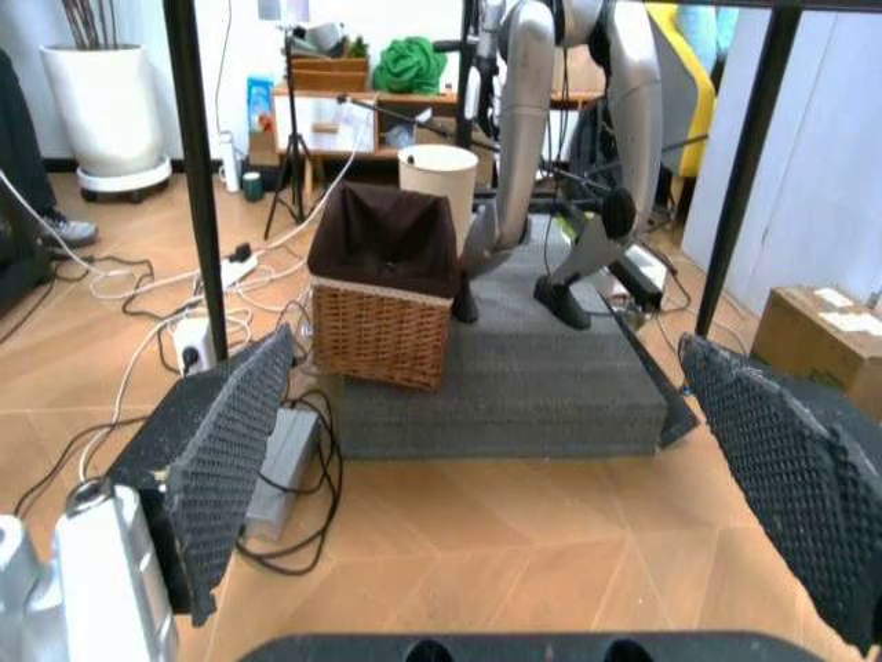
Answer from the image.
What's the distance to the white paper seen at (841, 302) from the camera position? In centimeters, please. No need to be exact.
Roughly 128 centimeters
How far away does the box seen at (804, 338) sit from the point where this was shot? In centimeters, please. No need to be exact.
Roughly 122 centimeters
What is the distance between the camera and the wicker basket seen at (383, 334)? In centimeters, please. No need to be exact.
Roughly 100 centimeters
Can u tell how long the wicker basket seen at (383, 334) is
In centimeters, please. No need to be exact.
Roughly 30 centimeters
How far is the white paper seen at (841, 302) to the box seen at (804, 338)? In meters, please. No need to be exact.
Roughly 0.18 meters
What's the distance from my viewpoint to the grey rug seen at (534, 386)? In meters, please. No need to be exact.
Roughly 1.09 meters
